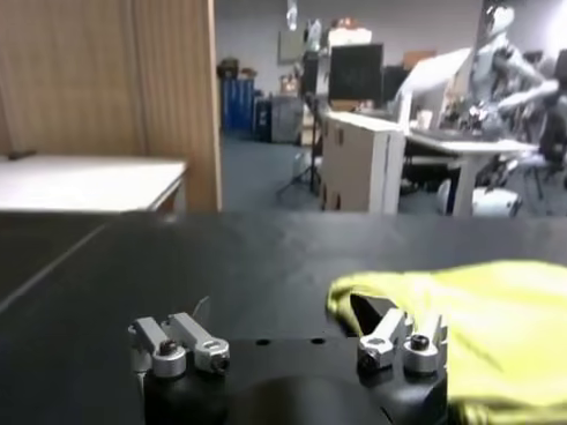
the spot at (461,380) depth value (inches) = 11.8
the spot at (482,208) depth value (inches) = 112.1
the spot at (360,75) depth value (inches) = 90.3
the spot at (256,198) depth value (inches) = 141.1
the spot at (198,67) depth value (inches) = 45.2
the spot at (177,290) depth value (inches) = 18.6
